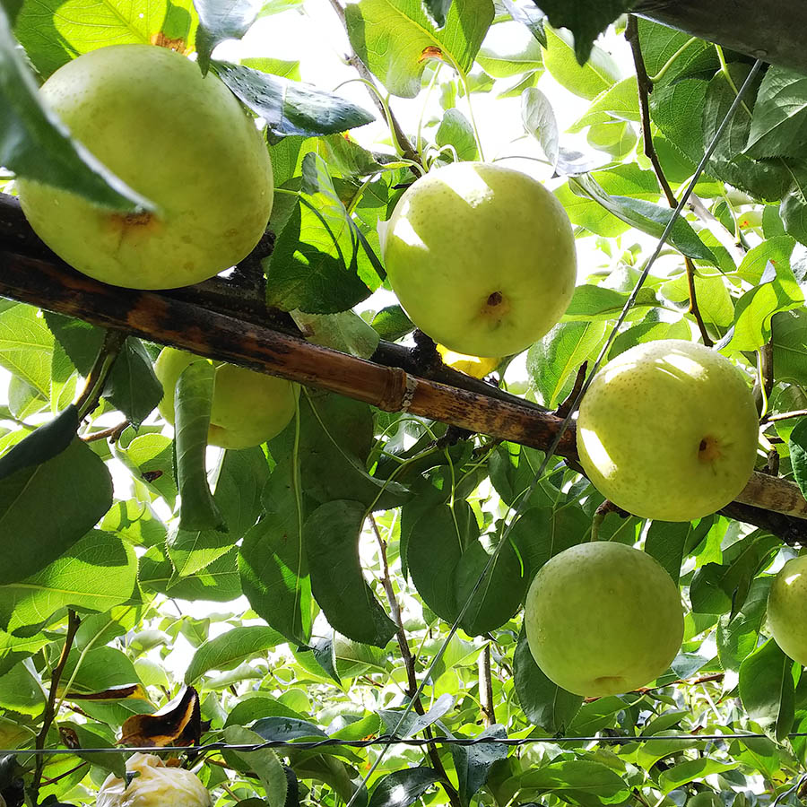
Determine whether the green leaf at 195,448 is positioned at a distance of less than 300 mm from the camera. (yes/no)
no
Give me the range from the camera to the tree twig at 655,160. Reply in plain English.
The tree twig at 655,160 appears at a camera distance of 675 mm.
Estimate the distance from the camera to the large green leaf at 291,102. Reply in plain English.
The camera is separated from the large green leaf at 291,102 by 521 mm.
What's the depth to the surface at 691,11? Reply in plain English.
Along the camera's viewing axis, the surface at 691,11 is 395 mm out.
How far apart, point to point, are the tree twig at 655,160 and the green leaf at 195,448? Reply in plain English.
A string stretched from the tree twig at 655,160 to the green leaf at 195,448 would measure 297 mm.
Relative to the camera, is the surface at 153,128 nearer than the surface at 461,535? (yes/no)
yes
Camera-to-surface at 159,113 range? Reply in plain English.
Looking through the camera, the surface at 159,113 is about 467 mm away.
